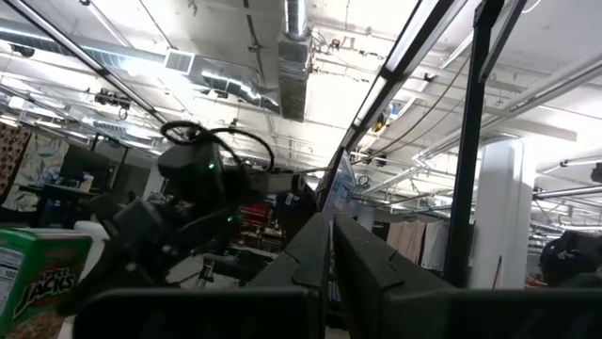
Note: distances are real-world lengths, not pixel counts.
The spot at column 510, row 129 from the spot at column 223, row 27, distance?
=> That's roughly 145.0in.
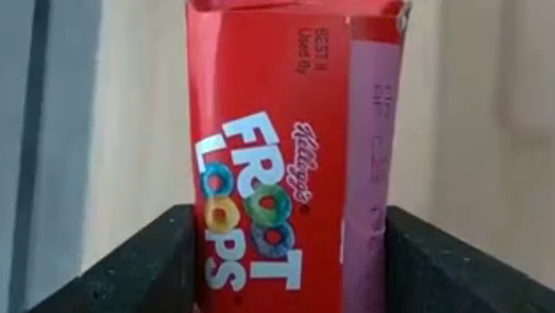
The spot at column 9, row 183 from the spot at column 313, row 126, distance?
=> That's roughly 73.2in.
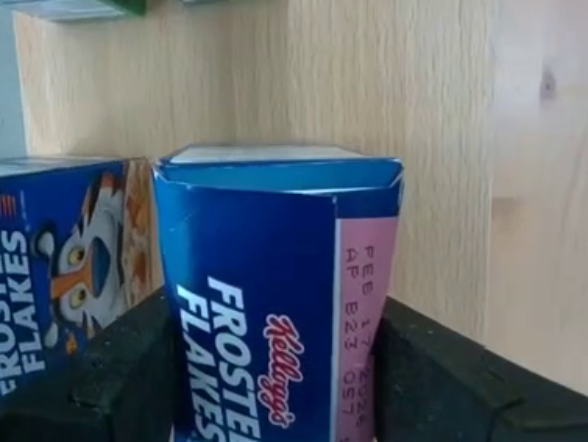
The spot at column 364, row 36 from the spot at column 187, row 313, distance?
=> That's roughly 5.6in.
